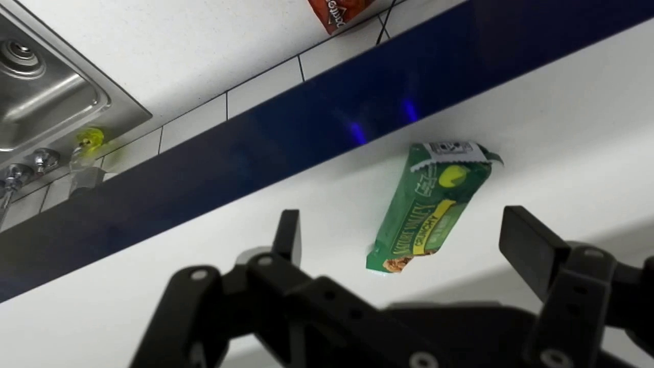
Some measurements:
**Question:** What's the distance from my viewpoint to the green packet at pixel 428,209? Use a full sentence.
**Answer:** The green packet at pixel 428,209 has a depth from the camera of 21.1 centimetres.

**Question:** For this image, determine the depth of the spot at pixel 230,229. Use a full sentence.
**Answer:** Judging by eye, the spot at pixel 230,229 is 23.0 centimetres from the camera.

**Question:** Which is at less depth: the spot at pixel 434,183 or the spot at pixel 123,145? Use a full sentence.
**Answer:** In this photo, of the spot at pixel 434,183 and the spot at pixel 123,145, the one closer to the camera is the spot at pixel 434,183.

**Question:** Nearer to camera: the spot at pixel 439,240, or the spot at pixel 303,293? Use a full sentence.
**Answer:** Of the spot at pixel 439,240 and the spot at pixel 303,293, the lower depth value goes to the spot at pixel 303,293.

